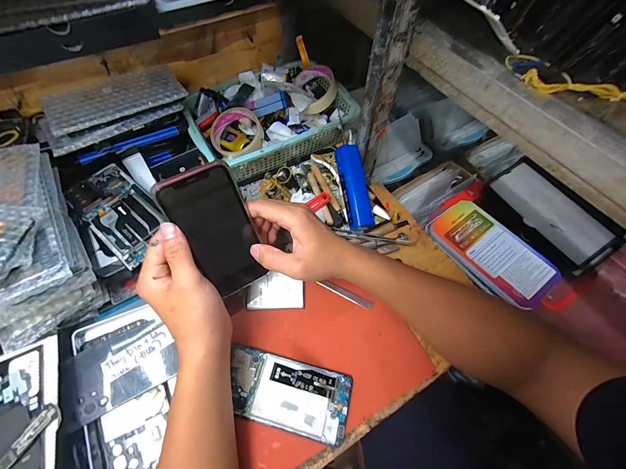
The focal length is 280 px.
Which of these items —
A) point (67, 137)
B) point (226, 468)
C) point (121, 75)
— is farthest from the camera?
point (121, 75)

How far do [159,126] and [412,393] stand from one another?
0.497 meters

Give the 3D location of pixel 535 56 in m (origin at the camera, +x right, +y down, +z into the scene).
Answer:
(0.210, -0.168, 0.263)

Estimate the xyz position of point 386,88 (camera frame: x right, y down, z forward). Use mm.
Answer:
(90, -180, 341)

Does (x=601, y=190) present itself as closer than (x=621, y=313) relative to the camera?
Yes

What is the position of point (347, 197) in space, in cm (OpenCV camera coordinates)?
(5.2, -5.5, 41.8)

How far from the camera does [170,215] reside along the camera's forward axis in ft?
0.893

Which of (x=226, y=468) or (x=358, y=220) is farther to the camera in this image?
(x=358, y=220)

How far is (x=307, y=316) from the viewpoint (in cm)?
36.9

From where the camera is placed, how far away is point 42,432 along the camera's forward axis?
26.7 cm

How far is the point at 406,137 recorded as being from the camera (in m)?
0.618

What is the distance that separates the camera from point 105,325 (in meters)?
0.340

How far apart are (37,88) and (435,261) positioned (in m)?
0.609

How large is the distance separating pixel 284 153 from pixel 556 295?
45.9 centimetres

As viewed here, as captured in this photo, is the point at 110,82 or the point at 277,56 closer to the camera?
the point at 110,82

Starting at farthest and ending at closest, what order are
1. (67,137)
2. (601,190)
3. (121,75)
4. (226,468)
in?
(121,75), (67,137), (226,468), (601,190)

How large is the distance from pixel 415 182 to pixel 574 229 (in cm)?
27.1

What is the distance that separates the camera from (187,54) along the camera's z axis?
1.447 ft

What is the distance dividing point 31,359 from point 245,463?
0.257 metres

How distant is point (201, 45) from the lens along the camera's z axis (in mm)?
439

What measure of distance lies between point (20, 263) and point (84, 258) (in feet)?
0.171

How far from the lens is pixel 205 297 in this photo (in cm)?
26.0

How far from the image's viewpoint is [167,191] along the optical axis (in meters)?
0.261
